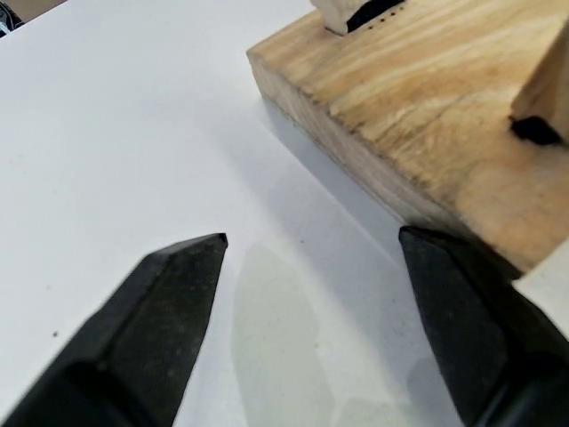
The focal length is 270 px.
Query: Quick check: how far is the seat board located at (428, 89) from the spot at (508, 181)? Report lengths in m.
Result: Around 0.041 metres, point to point.
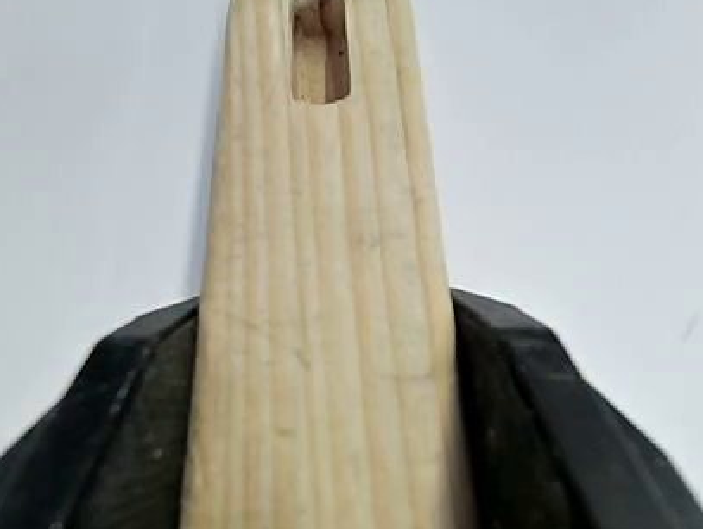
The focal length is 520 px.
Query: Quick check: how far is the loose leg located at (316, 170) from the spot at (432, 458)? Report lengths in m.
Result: Around 0.050 metres, point to point.
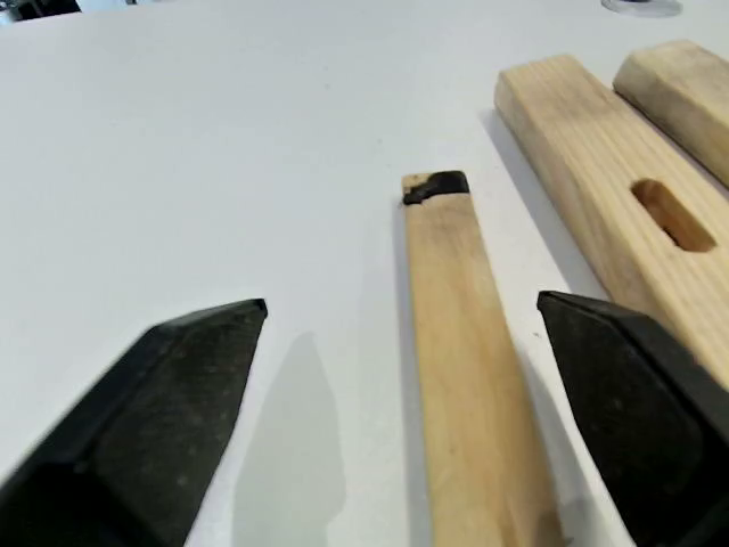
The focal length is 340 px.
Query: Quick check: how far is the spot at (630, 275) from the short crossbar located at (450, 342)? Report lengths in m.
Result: Around 0.063 metres, point to point.
